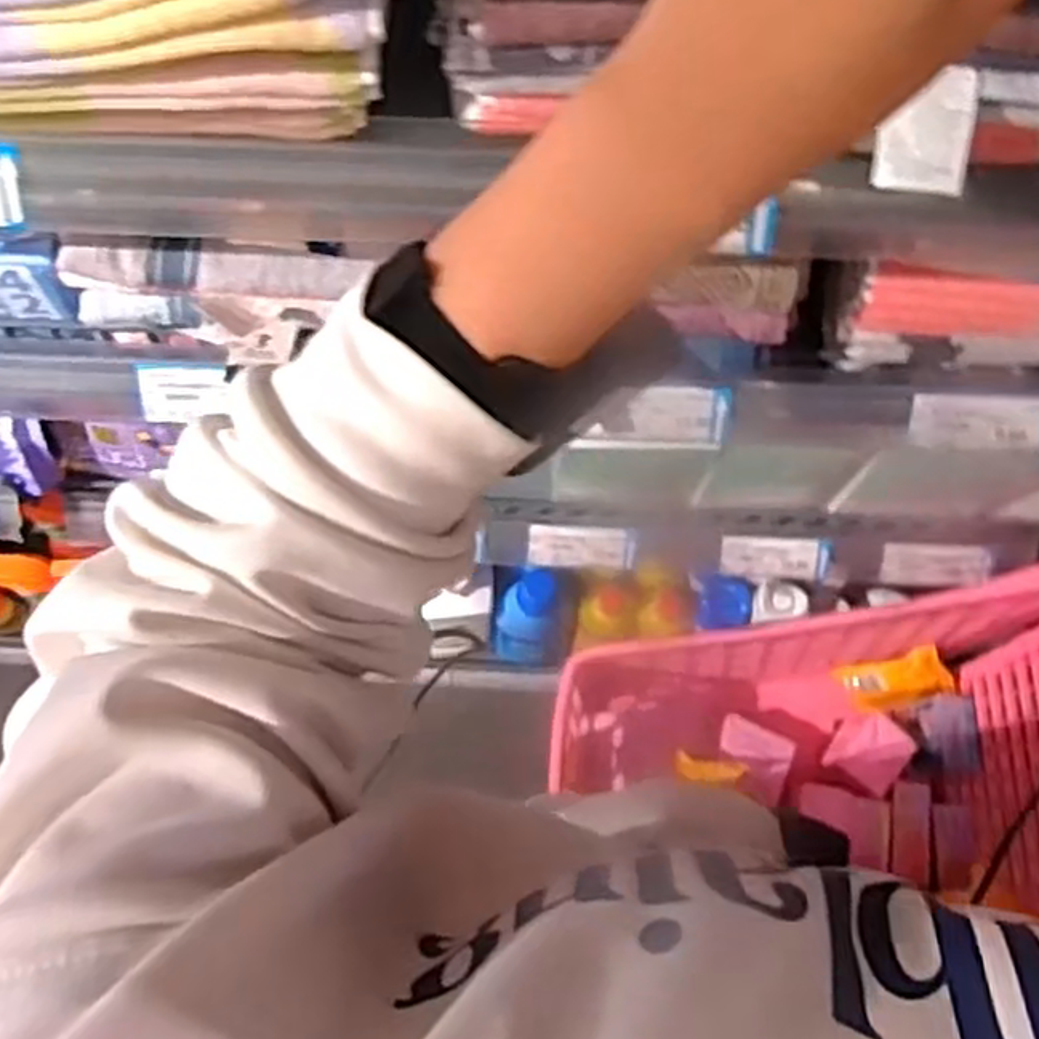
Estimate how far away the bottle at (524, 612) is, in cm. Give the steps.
Endpoints: (524, 567), (524, 670)
Actual size ≈ 11.4 cm
Size in the image = 670 - 567 = 103 px
Focal length ≈ 1050 px
Distance from the camera = focal length * actual size / size in the image = 1050 * 11.4 / 103 = 116.2 cm
